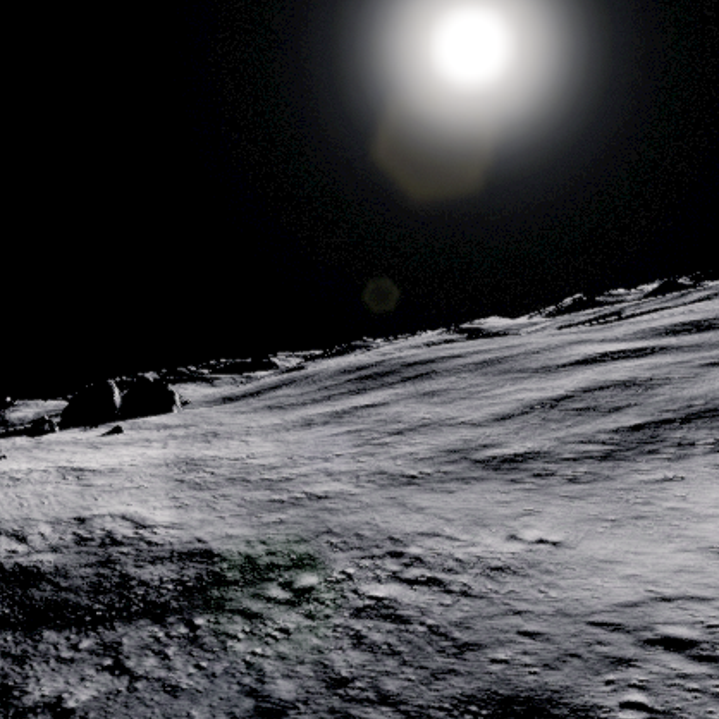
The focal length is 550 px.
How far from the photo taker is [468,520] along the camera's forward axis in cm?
2471

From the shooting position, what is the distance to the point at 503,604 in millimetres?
17173

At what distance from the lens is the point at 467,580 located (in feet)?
62.8

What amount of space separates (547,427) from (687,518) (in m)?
18.7

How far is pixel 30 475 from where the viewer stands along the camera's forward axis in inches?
1737

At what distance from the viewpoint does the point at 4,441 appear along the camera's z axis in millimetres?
67447

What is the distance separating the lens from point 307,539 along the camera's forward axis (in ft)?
85.1

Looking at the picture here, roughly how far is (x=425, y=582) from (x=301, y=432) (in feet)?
131

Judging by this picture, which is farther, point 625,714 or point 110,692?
point 110,692

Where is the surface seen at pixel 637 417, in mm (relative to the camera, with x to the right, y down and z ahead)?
(18607, 4048, 36943)

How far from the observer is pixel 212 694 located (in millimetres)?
15774

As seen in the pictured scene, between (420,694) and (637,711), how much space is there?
5.00 m

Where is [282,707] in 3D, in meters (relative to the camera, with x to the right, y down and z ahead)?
(-2.05, 9.35, 14.57)

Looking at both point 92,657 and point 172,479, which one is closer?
point 92,657

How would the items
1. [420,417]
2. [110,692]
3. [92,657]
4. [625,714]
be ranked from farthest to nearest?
[420,417] > [92,657] > [110,692] > [625,714]

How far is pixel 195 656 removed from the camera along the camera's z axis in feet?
58.7

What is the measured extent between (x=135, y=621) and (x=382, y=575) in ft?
31.4

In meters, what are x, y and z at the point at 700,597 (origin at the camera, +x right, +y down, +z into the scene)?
(9.42, 6.65, 15.18)

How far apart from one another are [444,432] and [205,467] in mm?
19674

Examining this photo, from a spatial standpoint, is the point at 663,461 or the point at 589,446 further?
the point at 589,446

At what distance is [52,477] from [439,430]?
102 feet

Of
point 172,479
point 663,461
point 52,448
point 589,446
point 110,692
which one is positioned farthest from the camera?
point 52,448

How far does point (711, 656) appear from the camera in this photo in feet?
41.9
